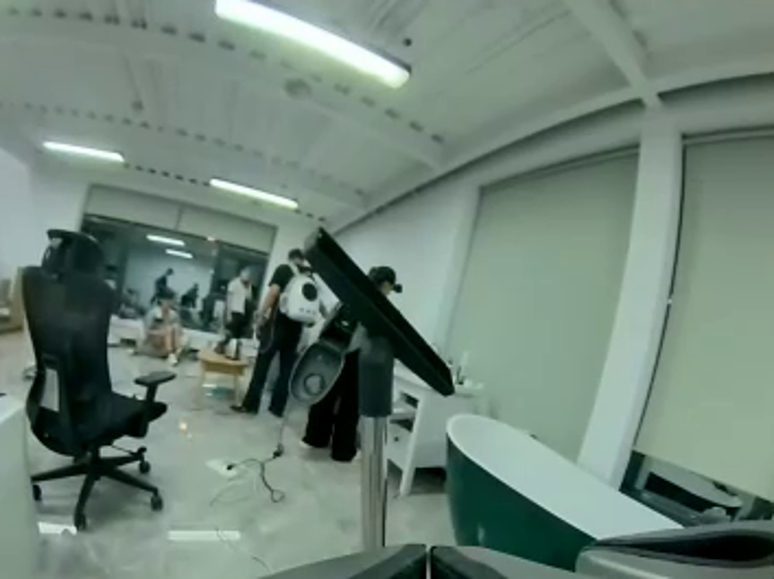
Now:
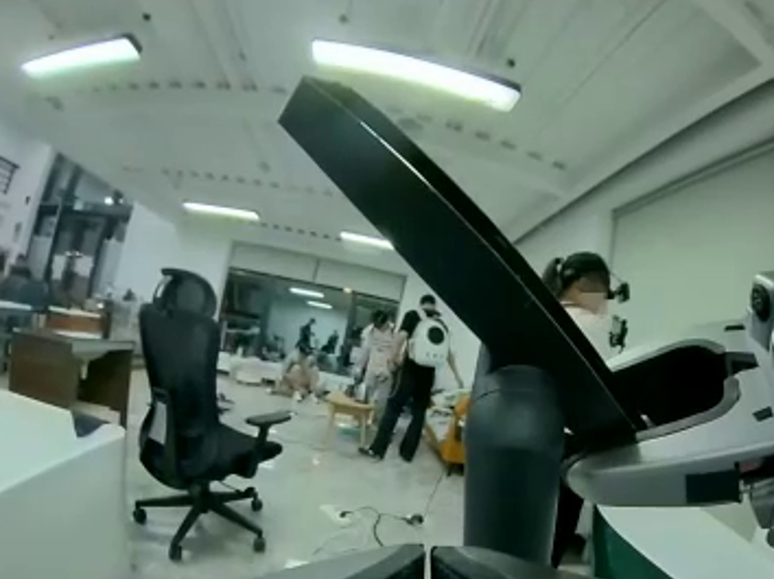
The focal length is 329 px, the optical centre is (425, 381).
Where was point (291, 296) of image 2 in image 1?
[149, 244]
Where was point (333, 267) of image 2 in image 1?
[198, 214]
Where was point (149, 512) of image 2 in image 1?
[43, 486]
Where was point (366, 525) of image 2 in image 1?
[253, 475]
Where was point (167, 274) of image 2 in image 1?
[54, 236]
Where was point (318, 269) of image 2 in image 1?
[181, 216]
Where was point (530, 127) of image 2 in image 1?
[414, 102]
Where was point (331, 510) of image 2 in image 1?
[217, 464]
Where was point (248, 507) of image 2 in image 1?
[137, 470]
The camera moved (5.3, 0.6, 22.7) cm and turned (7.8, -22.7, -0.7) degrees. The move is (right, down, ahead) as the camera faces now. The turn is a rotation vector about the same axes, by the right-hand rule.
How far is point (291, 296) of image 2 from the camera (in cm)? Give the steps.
Match in image 1: (149, 244)
Lens distortion: too large to triangulate
Estimated depth ≈ 474.0 cm
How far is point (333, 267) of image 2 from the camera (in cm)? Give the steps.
Match in image 1: (198, 214)
Lens distortion: too large to triangulate
Estimated depth ≈ 471.0 cm
